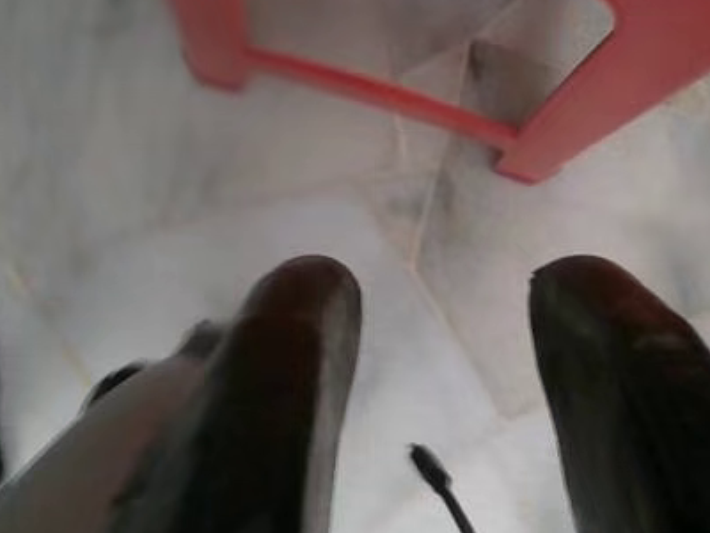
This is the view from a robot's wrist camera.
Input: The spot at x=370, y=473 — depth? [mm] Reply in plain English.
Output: Relative to the camera, the spot at x=370, y=473 sits at a depth of 658 millimetres.
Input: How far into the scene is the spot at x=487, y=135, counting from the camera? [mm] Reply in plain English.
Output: The spot at x=487, y=135 is at a depth of 506 millimetres.
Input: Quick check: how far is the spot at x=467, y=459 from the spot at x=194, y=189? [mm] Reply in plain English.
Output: The 3D distance between the spot at x=467, y=459 and the spot at x=194, y=189 comes to 347 millimetres.
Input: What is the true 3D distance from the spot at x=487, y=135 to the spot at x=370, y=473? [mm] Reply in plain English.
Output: Measured point to point, the spot at x=487, y=135 and the spot at x=370, y=473 are 330 millimetres apart.
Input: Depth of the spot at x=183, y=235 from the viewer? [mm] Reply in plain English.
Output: From the viewpoint of this photo, the spot at x=183, y=235 is 635 millimetres away.
